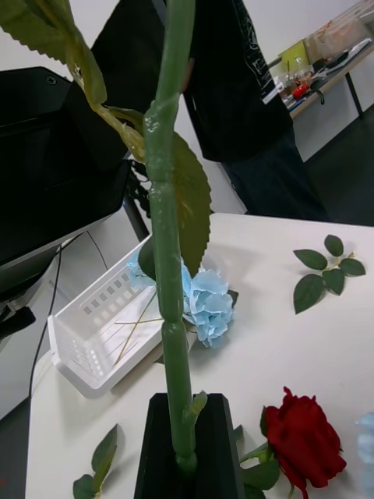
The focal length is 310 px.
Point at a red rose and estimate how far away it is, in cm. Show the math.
Pixel: (301, 439)
Endpoints: (275, 455), (329, 423)
Span in pixels = √((329 − 275)² + (455 − 423)²) = 63 px
Actual span ≈ 5.9 cm
Distance = focal length × actual span / span in pixels = 310 × 5.9 / 63 = 29.0 cm
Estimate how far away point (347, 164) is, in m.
2.350
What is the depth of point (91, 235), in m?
2.184
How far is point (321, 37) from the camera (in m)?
2.170
